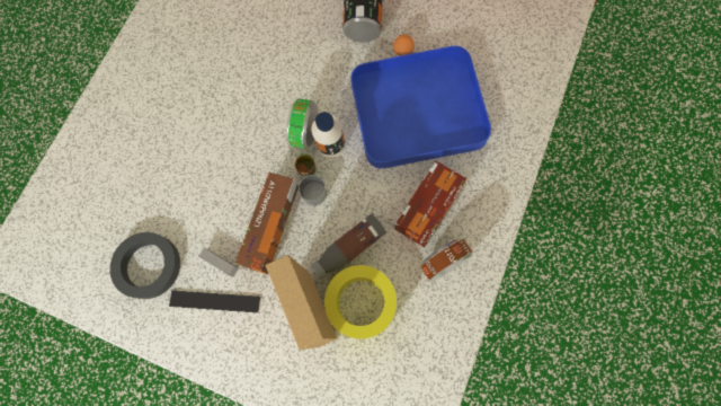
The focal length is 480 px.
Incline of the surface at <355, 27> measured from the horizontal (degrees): 89°
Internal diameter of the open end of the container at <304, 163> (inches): 1.3 inches
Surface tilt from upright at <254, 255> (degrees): 90°
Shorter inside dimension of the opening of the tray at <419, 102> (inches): 7.7 inches
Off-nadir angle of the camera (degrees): 16°
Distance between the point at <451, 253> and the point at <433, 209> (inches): 3.6 inches
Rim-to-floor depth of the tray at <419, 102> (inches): 1.1 inches
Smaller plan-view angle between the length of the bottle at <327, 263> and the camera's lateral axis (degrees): 38°
